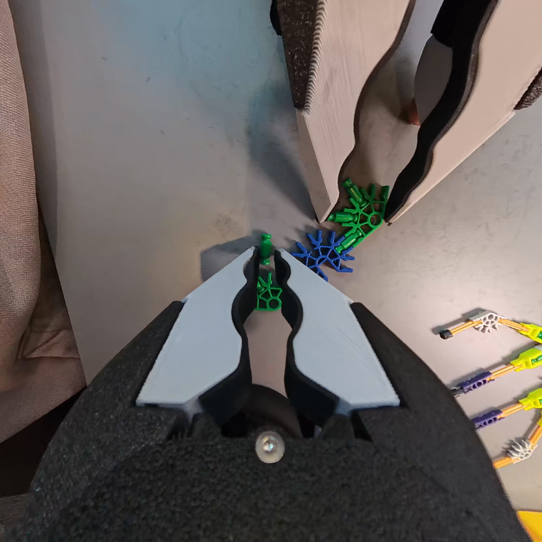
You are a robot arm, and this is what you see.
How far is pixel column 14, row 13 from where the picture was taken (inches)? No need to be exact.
5 inches
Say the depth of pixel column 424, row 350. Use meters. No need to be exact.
0.18 meters
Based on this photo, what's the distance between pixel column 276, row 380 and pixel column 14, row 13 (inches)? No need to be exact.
9 inches
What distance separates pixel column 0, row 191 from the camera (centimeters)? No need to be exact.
12 centimeters
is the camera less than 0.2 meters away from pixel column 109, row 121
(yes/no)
yes
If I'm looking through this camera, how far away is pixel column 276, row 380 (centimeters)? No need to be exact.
18 centimeters
